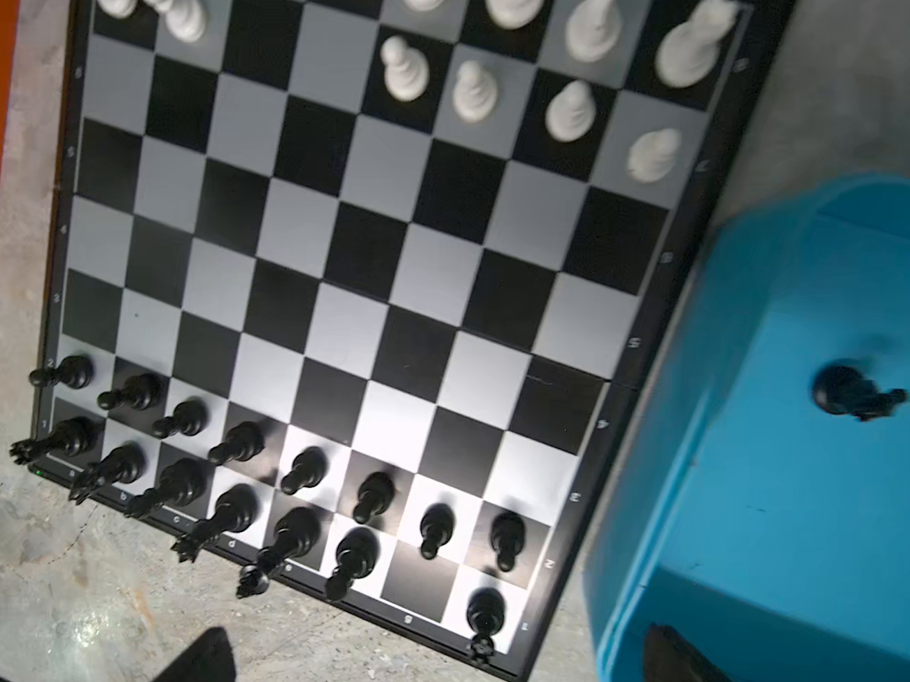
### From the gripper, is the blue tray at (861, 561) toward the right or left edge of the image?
right

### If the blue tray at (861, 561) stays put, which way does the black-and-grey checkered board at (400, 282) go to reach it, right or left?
right

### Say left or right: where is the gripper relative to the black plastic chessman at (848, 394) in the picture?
left

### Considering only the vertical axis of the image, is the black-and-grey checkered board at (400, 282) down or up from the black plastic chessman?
up

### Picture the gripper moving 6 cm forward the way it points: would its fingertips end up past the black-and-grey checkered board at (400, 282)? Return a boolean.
false

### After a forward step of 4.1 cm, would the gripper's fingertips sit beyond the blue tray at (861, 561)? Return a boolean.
false

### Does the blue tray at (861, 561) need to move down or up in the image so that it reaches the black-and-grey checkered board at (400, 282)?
up

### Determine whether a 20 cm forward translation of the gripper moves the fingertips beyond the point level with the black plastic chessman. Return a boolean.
true

